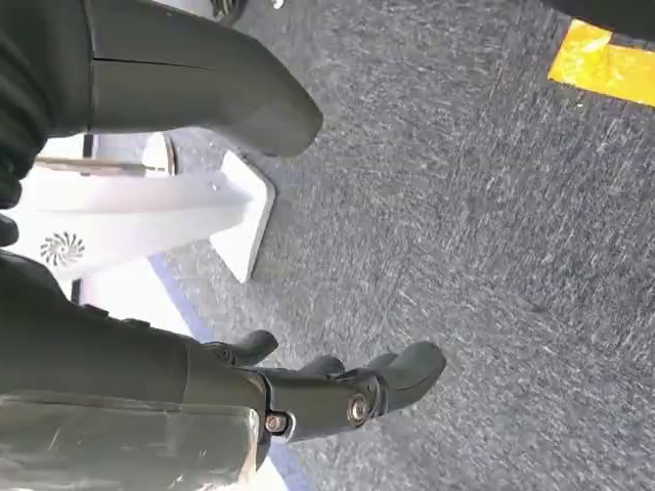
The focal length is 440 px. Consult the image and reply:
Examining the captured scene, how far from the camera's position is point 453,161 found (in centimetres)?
77.8

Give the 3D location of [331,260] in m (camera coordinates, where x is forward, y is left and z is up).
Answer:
(1.023, -0.008, -0.034)

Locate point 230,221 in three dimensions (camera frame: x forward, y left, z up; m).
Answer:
(1.223, 0.268, 0.066)

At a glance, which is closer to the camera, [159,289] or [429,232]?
[429,232]

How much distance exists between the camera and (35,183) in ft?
3.31

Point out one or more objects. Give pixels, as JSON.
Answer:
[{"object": "clear plastic wrap", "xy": [74, 446]}]

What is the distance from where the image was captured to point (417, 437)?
852 mm

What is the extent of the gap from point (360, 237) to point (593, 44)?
521 mm

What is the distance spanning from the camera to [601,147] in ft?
1.99

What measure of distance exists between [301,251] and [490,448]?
1.953ft

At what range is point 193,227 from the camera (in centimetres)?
116.2

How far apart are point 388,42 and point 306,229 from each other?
1.488ft

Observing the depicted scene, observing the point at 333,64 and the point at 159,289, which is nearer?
the point at 333,64

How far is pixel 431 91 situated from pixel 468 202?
8.57 inches

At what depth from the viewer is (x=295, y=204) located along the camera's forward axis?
1.12 metres

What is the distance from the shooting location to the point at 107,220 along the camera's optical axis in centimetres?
101.6

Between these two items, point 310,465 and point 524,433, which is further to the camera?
point 310,465

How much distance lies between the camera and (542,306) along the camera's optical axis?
67.0cm
